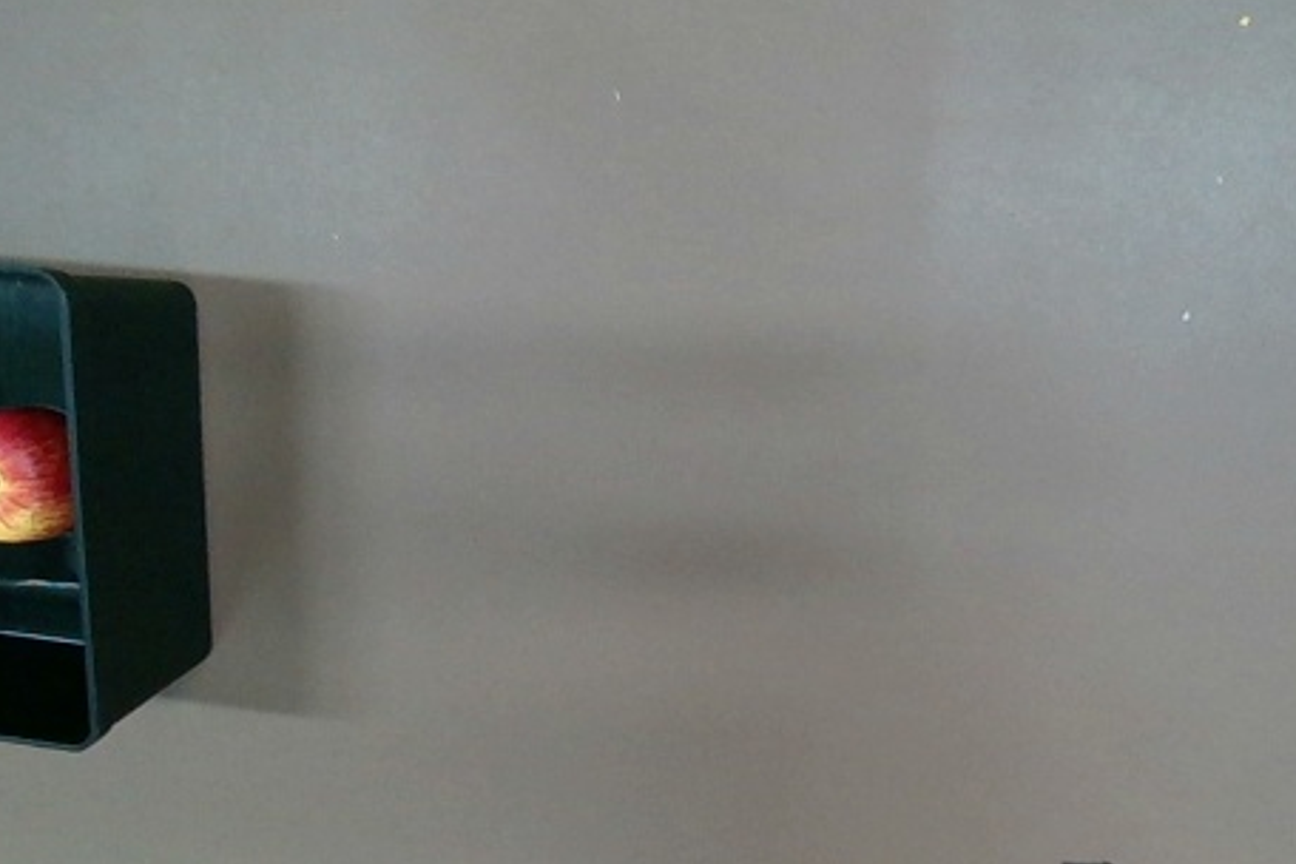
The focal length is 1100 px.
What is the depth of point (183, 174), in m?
0.588
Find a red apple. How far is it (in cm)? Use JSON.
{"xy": [4, 456], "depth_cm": 56.5}
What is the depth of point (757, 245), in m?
0.552
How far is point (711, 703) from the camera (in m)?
0.607
